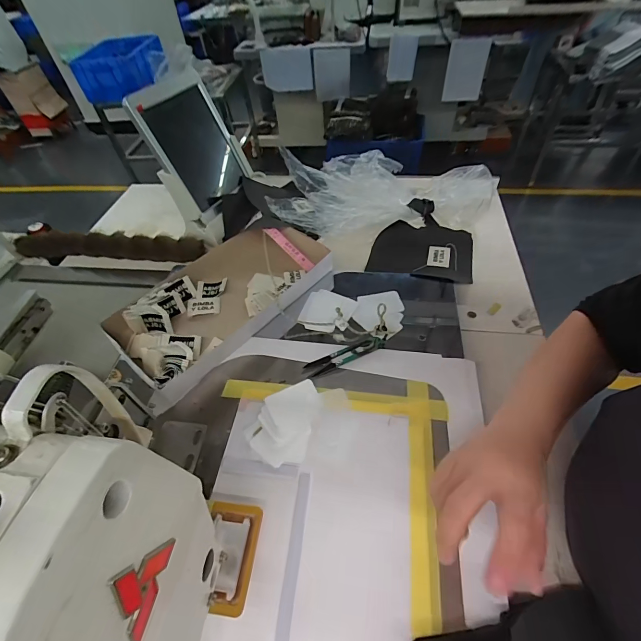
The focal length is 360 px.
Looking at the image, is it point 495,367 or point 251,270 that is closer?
point 495,367

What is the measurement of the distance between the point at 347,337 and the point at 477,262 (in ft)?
0.936

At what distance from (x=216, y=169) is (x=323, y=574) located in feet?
2.008

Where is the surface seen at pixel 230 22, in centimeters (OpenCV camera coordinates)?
(-50.5, -168.1, 200.3)

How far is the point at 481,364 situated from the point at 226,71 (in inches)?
77.44

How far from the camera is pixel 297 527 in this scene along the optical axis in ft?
1.128

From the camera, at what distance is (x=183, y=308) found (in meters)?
0.522

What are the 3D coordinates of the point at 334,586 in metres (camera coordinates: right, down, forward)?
(0.012, 0.234, 0.313)

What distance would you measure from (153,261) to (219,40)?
230.7 centimetres

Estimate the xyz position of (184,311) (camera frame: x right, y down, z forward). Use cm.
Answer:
(-19.9, -1.3, 52.2)

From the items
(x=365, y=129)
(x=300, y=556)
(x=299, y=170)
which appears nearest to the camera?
(x=300, y=556)

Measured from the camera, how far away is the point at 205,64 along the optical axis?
174.6 cm

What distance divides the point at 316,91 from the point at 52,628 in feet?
7.218

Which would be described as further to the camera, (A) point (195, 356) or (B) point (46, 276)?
(B) point (46, 276)

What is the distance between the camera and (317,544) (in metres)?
0.335

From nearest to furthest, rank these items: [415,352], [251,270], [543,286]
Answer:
[415,352] < [251,270] < [543,286]

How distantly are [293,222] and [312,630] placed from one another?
1.701ft

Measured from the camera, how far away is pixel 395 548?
0.330 m

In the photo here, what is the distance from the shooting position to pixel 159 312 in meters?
0.486

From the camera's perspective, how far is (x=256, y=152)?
2.447 metres

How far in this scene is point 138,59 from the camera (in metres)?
1.707

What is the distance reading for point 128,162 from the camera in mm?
2110

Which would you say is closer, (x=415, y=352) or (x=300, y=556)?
(x=300, y=556)
